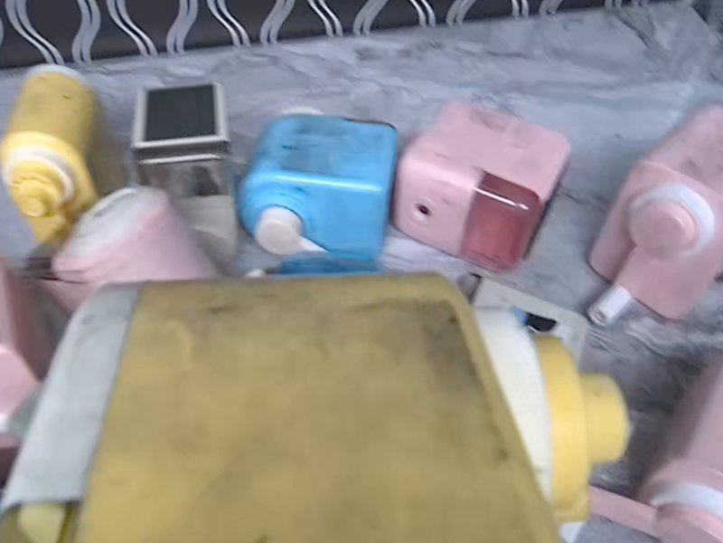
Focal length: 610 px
Is it wrong to say the blue pencil sharpener seen at <314, 192> isn't to the right of the pink sharpener seen at <476, 176>?
(A) no
(B) yes
A

Approaching the blue pencil sharpener seen at <314, 192> to sweep it over to the pink sharpener seen at <476, 176>: come at it from the left or right, in camera terms?
(A) left
(B) right
A

